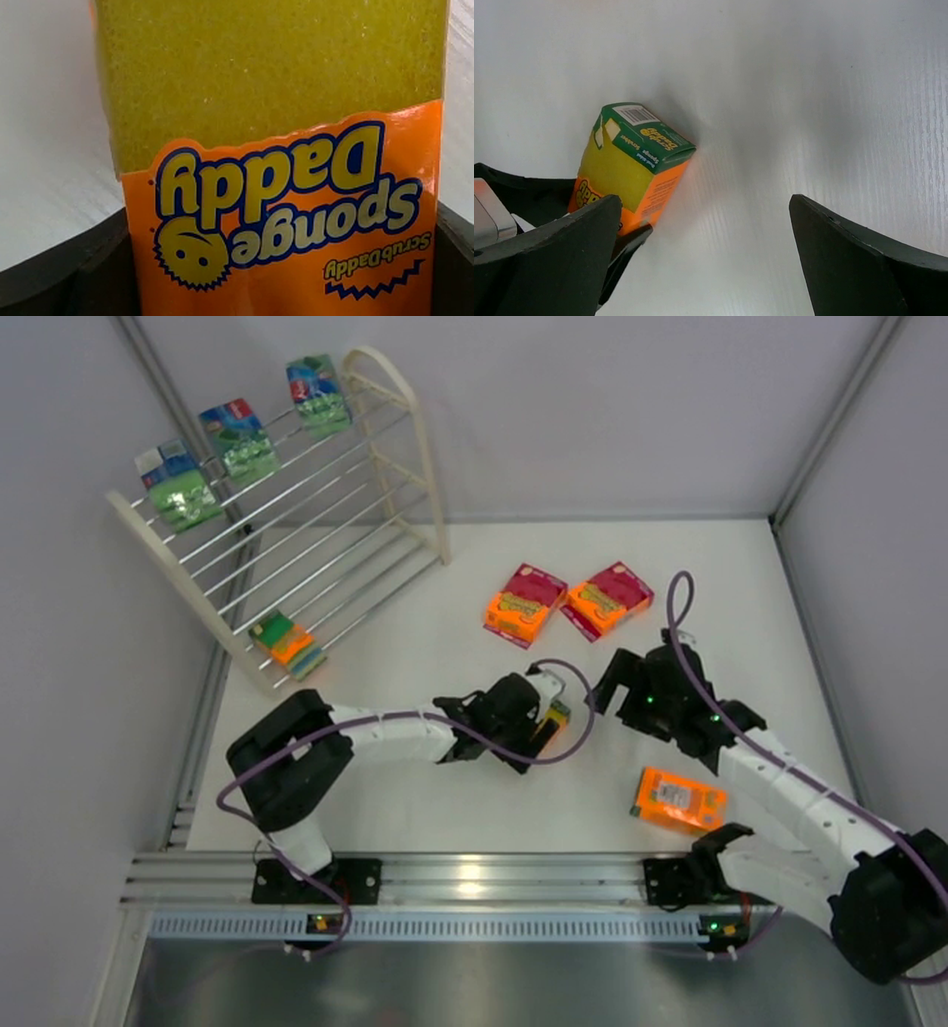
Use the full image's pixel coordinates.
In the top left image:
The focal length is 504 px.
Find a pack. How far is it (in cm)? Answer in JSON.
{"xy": [276, 85], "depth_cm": 9.5}
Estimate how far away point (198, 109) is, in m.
0.095
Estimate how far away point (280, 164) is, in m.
0.098
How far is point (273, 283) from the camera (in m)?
0.102
